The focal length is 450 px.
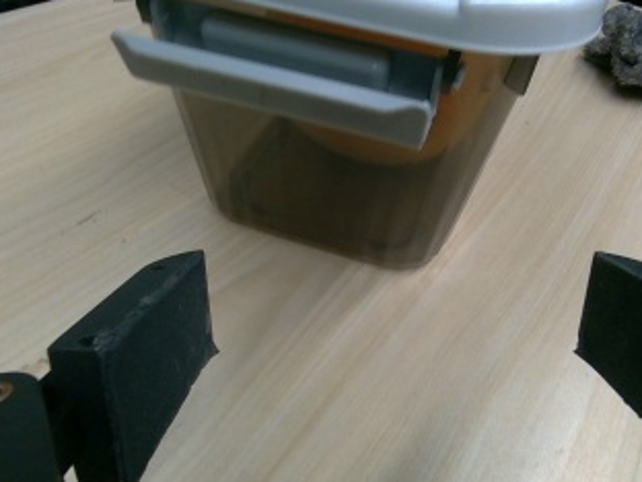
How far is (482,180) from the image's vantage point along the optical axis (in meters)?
0.27

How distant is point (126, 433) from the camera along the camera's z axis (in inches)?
2.69

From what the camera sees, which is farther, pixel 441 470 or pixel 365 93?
pixel 441 470

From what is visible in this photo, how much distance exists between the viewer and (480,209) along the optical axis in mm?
249

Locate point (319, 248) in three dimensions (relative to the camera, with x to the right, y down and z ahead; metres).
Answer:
(0.000, 0.004, 0.225)

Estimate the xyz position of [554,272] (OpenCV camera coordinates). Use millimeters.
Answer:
(120, 16, 219)

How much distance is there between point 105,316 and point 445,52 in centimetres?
10.1

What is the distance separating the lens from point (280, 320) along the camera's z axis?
7.81 inches

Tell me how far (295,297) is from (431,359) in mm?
66

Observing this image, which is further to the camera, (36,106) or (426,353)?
(36,106)

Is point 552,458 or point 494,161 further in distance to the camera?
point 494,161

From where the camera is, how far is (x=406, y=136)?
0.12 metres

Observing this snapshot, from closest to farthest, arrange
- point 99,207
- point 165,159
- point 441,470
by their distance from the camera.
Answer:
point 441,470 → point 99,207 → point 165,159

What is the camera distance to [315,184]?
18.9 cm

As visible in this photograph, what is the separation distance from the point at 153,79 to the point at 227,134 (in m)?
0.05

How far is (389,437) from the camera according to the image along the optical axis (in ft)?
0.54

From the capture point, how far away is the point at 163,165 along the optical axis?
10.34 inches

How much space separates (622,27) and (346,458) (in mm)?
367

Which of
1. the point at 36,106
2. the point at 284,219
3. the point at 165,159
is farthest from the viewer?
the point at 36,106

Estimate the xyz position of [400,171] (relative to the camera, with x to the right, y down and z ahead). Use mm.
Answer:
(30, -26, 169)

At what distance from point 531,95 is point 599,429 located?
258 millimetres

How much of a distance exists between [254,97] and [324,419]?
11.8 cm

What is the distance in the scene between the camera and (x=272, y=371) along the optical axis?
18.3 cm
